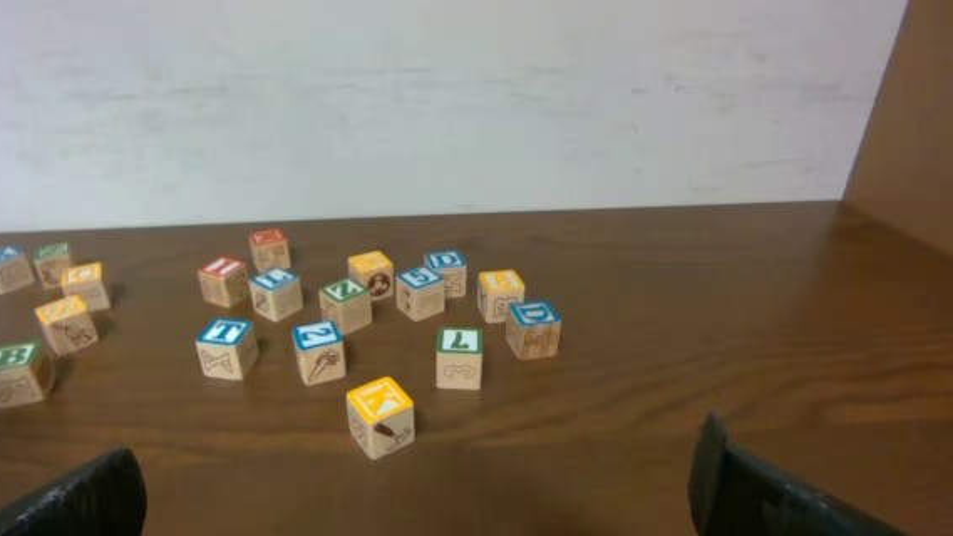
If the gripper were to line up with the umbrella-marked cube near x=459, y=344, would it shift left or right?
right
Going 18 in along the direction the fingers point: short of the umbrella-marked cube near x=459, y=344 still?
no
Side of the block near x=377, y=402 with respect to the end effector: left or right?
left
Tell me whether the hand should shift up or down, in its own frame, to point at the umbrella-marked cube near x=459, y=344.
down
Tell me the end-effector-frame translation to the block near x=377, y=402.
0.8 in to the left; 4.3 in down; 7.3 in forward
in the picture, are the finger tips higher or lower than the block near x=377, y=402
lower
